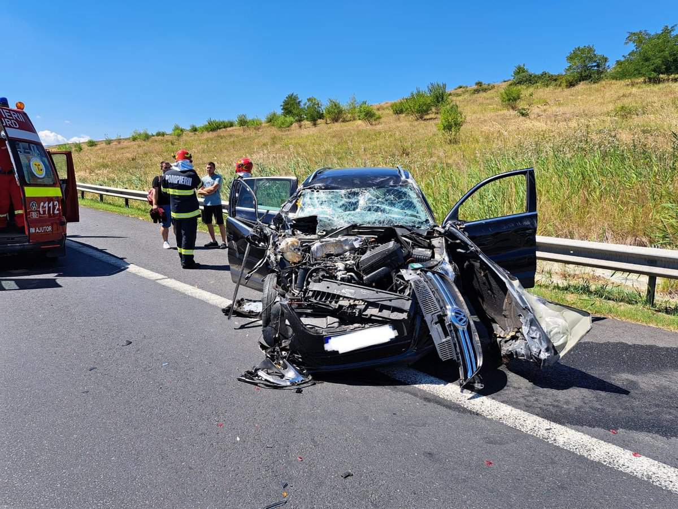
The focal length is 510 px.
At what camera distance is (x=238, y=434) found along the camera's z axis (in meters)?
3.12

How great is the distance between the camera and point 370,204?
18.8 ft

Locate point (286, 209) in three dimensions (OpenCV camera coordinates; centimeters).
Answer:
(-60, -52, 585)

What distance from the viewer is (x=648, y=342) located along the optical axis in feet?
14.8

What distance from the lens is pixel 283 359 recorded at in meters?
3.95

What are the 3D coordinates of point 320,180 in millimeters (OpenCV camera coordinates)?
(-234, -917, 6246)

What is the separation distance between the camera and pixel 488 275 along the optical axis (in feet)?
13.9

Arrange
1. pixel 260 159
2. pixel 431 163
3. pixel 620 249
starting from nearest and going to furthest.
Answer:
pixel 620 249
pixel 431 163
pixel 260 159

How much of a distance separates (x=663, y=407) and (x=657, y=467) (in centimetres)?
81

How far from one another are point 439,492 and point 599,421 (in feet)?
4.32

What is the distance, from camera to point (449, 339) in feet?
11.5

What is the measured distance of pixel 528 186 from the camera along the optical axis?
5090 mm

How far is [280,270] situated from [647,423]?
2.97 m

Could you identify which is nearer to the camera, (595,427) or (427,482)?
(427,482)

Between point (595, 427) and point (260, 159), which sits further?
point (260, 159)

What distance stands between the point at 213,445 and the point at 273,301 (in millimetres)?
1459

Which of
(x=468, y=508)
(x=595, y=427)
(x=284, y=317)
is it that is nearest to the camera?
(x=468, y=508)

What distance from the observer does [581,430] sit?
3.09 metres

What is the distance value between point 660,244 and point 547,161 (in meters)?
3.21

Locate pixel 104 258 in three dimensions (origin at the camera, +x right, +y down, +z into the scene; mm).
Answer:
(-4080, 74, 8797)

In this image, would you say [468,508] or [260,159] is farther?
[260,159]

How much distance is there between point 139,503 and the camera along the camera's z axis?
8.16 feet

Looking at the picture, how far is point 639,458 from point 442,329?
52.8 inches
